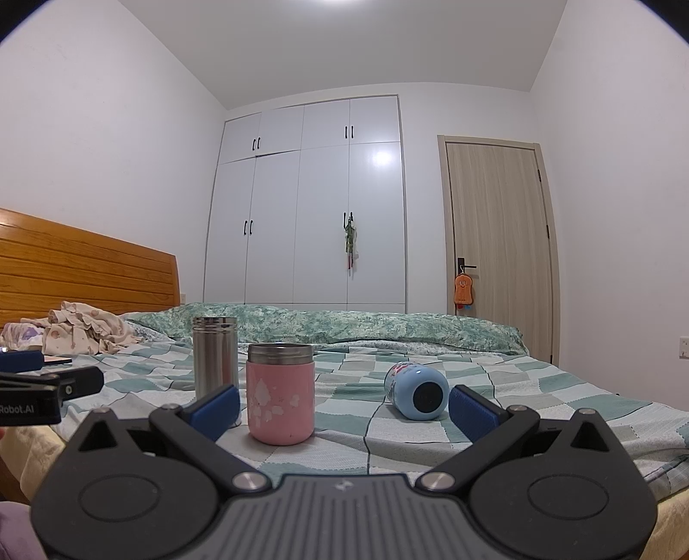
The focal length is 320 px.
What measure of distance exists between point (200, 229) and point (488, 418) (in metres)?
2.85

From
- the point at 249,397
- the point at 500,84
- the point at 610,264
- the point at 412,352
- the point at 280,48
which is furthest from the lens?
the point at 500,84

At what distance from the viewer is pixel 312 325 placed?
1236 millimetres

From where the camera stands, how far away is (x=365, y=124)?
238.3 cm

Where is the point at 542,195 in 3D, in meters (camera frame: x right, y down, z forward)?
(1.563, -0.910, 2.096)

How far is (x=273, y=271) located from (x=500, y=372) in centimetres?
208.4

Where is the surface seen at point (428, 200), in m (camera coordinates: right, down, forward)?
(0.618, -0.829, 2.273)

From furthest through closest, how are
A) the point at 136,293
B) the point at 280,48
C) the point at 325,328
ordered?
the point at 280,48
the point at 136,293
the point at 325,328

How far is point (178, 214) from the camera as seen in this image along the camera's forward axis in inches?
86.97

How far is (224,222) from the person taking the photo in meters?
2.59

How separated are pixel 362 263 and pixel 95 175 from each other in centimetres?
195.5

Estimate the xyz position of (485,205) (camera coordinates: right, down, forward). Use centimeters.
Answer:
(105.1, -79.6, 219.0)

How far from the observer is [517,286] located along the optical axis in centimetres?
213.3

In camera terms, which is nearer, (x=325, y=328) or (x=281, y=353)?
(x=281, y=353)

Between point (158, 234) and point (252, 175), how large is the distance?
100.0cm

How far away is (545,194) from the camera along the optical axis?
209.1cm

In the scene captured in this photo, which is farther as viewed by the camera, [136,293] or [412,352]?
[136,293]

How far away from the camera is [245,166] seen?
2.57m

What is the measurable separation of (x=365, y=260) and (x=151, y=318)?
5.031ft

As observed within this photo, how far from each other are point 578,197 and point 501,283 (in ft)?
2.89

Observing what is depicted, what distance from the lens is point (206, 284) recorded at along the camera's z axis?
260.2 cm

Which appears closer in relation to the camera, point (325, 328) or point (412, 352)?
point (412, 352)

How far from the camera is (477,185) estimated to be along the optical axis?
7.225 ft
